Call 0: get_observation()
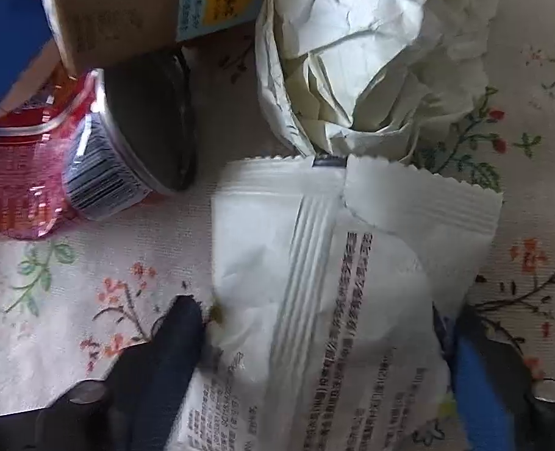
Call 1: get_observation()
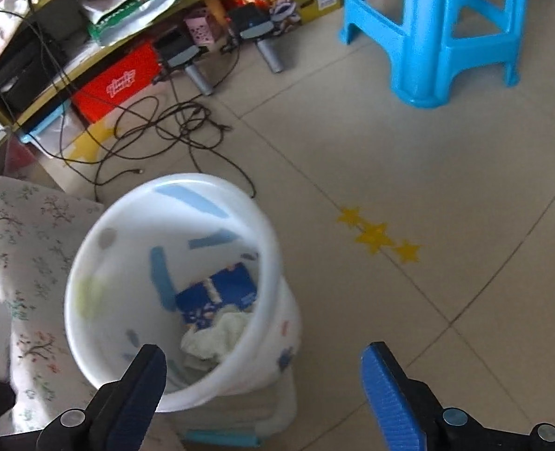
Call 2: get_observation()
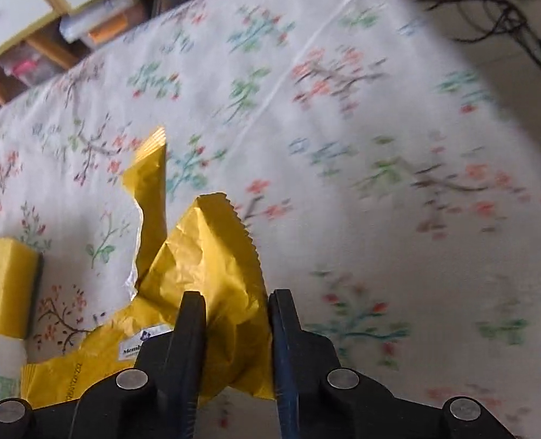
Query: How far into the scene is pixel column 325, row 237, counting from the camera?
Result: 179 millimetres
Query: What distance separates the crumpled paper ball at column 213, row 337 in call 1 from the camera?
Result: 318 millimetres
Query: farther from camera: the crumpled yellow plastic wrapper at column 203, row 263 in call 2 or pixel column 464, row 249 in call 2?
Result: Pixel column 464, row 249 in call 2
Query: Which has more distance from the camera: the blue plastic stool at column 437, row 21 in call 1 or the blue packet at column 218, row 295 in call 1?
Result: The blue plastic stool
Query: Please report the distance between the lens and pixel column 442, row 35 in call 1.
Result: 464 millimetres
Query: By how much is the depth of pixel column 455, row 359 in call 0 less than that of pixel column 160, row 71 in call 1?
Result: 687 millimetres
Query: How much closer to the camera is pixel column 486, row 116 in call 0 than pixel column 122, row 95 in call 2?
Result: 116 millimetres
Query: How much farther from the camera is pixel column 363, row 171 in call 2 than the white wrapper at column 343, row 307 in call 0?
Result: 95 millimetres
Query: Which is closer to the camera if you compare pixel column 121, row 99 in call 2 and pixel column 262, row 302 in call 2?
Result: Pixel column 262, row 302 in call 2
